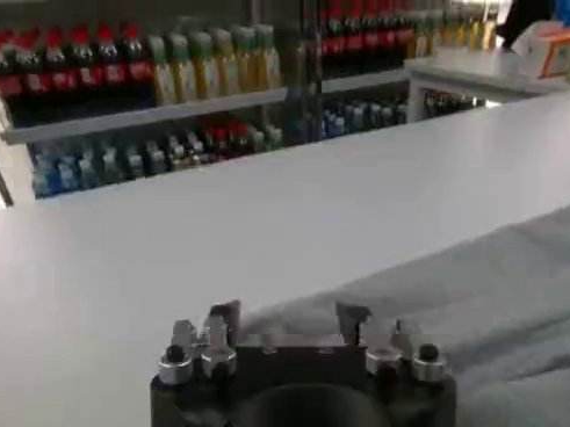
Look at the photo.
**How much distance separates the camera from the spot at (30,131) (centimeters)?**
It's 106.9 centimeters away.

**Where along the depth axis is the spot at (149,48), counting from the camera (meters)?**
Close to 1.156 meters.

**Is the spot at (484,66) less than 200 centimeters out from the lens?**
yes

